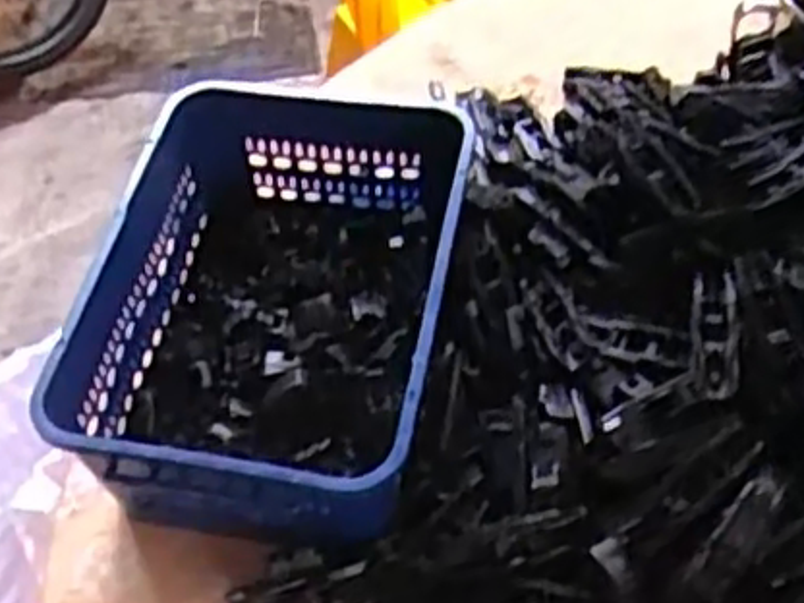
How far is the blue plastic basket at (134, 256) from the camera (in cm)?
59.9
